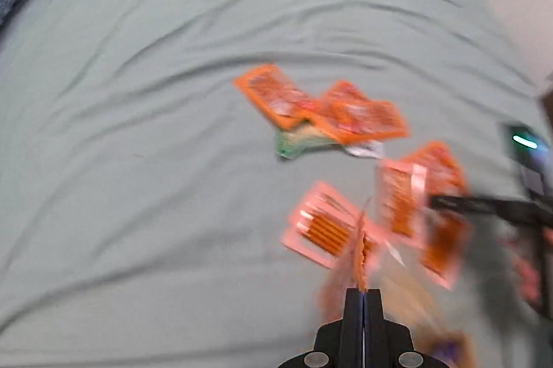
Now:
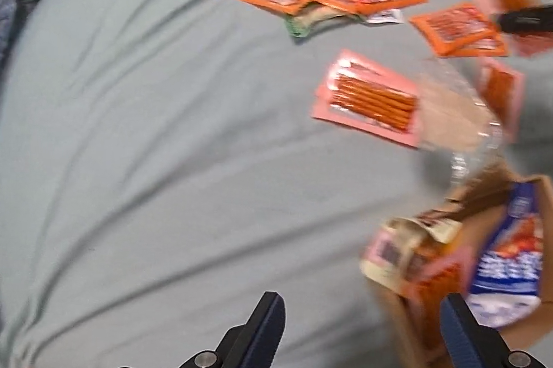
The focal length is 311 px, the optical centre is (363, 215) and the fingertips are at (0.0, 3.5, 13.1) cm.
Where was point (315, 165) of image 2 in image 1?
[277, 289]
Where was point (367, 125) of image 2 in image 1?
[327, 261]
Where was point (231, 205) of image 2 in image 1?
[198, 309]
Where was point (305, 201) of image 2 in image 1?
[263, 321]
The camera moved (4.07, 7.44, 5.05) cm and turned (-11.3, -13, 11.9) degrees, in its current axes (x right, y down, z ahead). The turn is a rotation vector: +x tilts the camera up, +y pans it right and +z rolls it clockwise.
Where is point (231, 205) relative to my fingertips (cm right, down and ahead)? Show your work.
In image 1: (198, 309)
Lens distortion: too large to triangulate
Depth by eye ≈ 27.6 cm
Right of the camera ≈ -12.5 cm
Down from the camera ≈ -1.0 cm
Offset = (right, down, depth) - fingertips = (-12.5, -1.0, 27.6) - (0.0, 3.5, 13.1) = (-12.5, -4.5, 14.5) cm
Would the fingertips close on that exact spot? no
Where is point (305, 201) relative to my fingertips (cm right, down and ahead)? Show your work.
In image 1: (263, 321)
Lens distortion: too large to triangulate
Depth by eye ≈ 28.6 cm
Right of the camera = (x - centre x) · depth / focal length = (305 - 363) · 28.6 / 311 = -5.3 cm
Down from the camera = (y - centre y) · depth / focal length = (201 - 215) · 28.6 / 311 = -1.3 cm
Offset = (right, down, depth) - fingertips = (-5.3, -1.3, 28.6) - (0.0, 3.5, 13.1) = (-5.3, -4.8, 15.5) cm
Would the fingertips close on that exact spot? no
